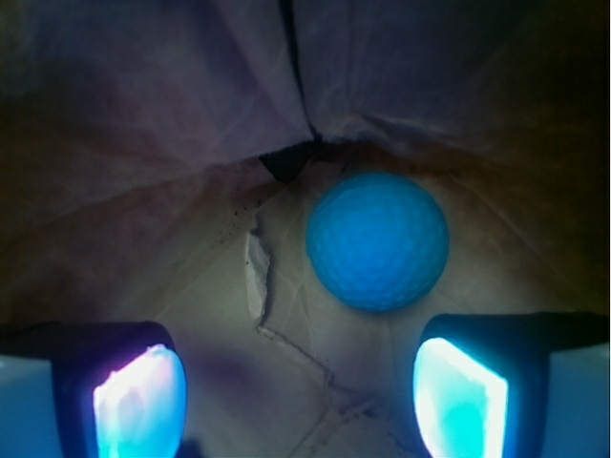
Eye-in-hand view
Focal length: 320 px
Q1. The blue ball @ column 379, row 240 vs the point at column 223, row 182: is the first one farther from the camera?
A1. No.

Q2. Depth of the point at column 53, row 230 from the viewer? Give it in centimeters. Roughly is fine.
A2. 9 cm.

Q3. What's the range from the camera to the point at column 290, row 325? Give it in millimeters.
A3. 105 mm.

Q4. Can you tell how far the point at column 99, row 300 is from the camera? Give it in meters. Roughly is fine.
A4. 0.11 m.

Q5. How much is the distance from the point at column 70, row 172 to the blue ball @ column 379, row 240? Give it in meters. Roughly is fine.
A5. 0.07 m.

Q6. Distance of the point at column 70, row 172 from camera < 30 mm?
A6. No.

